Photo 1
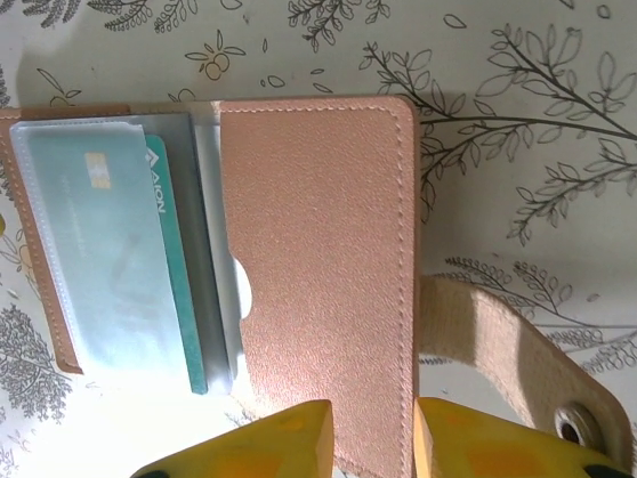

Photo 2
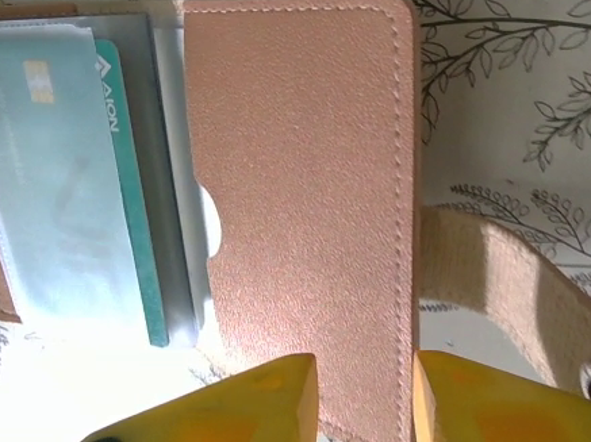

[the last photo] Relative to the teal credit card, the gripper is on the right.
